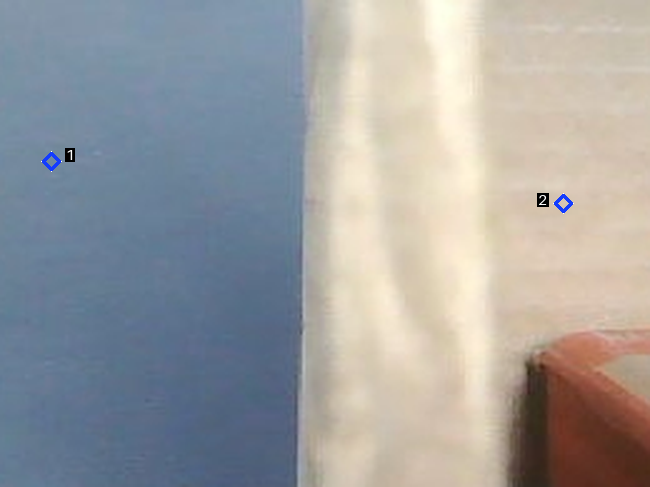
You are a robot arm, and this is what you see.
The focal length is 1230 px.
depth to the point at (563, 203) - 25.1 centimeters
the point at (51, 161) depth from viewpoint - 62.7 centimeters
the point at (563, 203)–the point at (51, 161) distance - 42.1 centimeters
